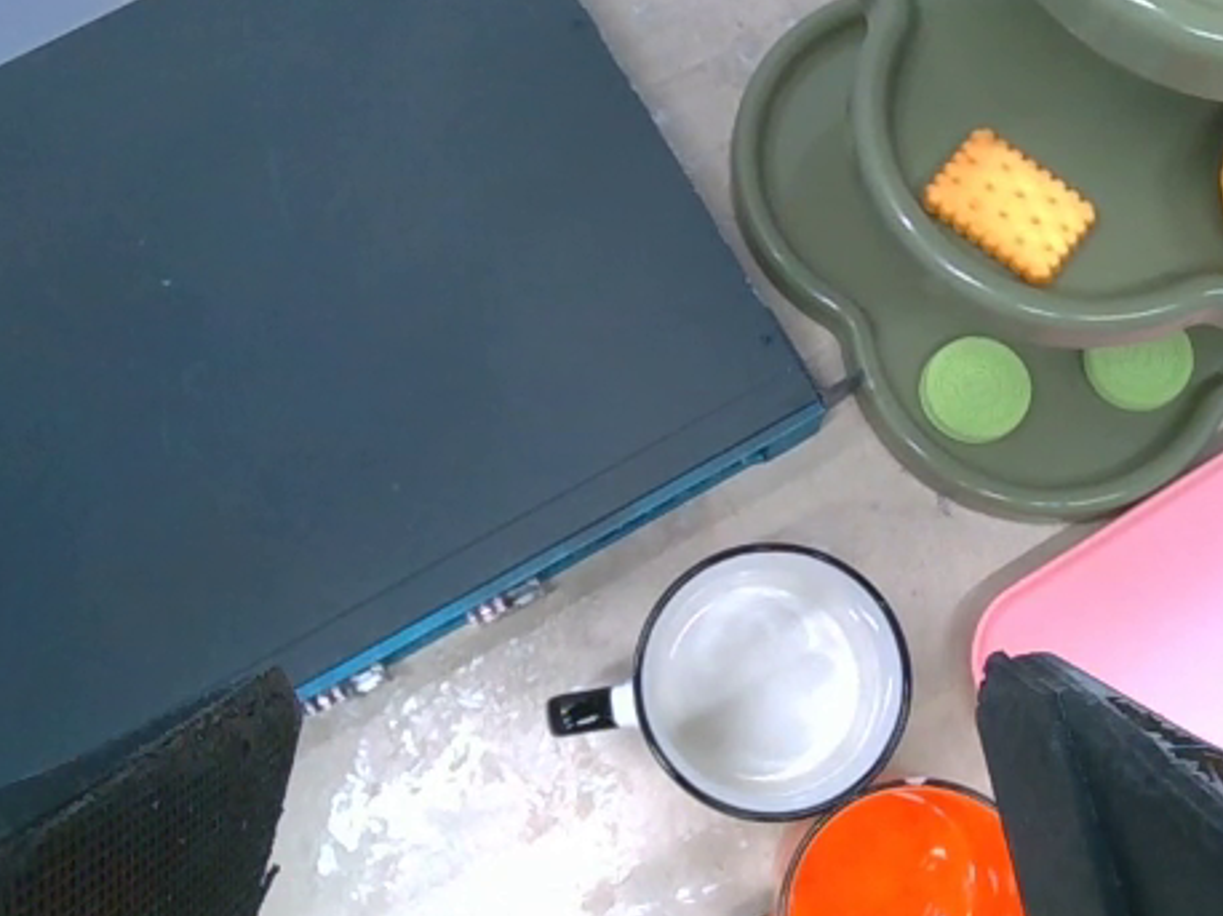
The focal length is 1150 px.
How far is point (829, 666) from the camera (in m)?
0.37
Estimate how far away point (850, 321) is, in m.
0.47
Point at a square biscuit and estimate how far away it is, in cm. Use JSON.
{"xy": [1002, 201], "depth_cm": 34.9}
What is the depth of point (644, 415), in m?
0.44
